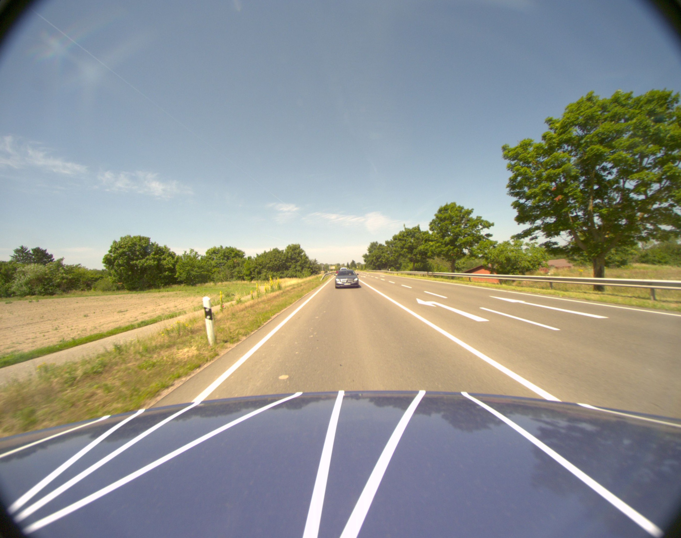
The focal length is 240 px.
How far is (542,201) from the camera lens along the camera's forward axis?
11204 millimetres

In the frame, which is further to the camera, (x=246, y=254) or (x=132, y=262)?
(x=246, y=254)

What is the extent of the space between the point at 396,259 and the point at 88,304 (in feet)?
176

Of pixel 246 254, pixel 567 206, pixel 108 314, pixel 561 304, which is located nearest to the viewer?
pixel 561 304

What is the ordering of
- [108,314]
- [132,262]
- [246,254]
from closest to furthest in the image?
[108,314] < [132,262] < [246,254]

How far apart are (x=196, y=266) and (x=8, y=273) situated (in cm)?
3290

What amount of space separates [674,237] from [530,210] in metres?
5.12

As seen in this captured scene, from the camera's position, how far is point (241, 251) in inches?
2842

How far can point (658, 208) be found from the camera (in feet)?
34.4

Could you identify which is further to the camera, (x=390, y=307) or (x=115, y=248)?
(x=115, y=248)

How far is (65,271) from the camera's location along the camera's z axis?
48.1m

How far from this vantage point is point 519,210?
14.7m

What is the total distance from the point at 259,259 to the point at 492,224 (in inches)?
1679

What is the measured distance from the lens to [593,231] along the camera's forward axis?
1200 centimetres

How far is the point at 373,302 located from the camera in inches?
442

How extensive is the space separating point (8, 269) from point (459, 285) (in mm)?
78209

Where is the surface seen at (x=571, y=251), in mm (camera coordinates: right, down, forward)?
(12763, -1151, 13299)

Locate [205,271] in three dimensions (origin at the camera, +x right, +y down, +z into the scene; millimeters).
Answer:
(-36418, 36, 63673)

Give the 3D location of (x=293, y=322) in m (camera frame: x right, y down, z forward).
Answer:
(-1.55, 1.61, 7.60)

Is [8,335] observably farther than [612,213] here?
Yes

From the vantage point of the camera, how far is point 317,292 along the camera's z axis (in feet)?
56.8

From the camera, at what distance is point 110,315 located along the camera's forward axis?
1865 centimetres

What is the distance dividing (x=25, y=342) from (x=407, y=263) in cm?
5306
